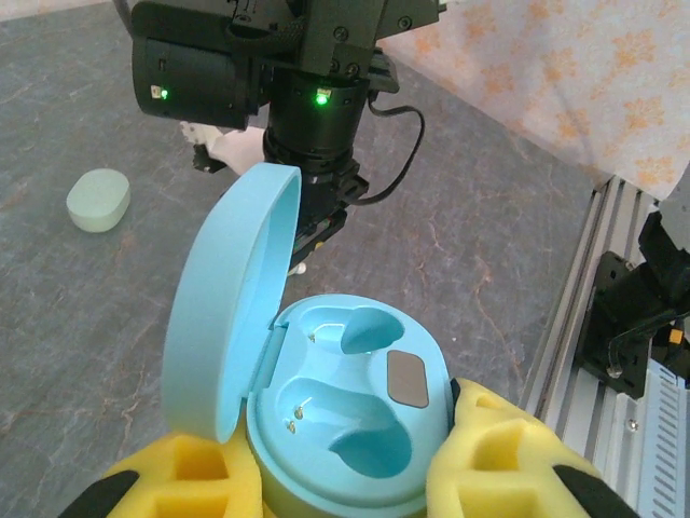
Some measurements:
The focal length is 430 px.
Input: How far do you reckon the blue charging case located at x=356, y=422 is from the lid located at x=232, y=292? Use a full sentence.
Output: Measured in 3D, the distance from the blue charging case located at x=356, y=422 to the lid located at x=232, y=292 is 4cm.
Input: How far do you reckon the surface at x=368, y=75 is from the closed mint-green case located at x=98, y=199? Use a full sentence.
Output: Measured in 3D, the distance from the surface at x=368, y=75 to the closed mint-green case located at x=98, y=199 is 26cm.
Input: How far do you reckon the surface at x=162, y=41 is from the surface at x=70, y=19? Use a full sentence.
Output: Measured in 3D, the distance from the surface at x=162, y=41 to the surface at x=70, y=19 is 45cm.
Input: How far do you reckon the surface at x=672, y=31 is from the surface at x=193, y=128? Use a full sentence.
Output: Measured in 3D, the distance from the surface at x=672, y=31 to the surface at x=193, y=128 is 63cm.
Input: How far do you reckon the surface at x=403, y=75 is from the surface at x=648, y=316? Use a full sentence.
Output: Measured in 3D, the distance from the surface at x=403, y=75 to the surface at x=648, y=316 is 50cm.
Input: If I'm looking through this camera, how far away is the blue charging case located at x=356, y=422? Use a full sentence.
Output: The camera sees the blue charging case located at x=356, y=422 at a depth of 8cm.
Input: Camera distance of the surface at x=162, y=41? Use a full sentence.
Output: From where the picture was taken, the surface at x=162, y=41 is about 21cm away.
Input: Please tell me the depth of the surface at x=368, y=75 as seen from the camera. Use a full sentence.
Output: The surface at x=368, y=75 is at a depth of 23cm.
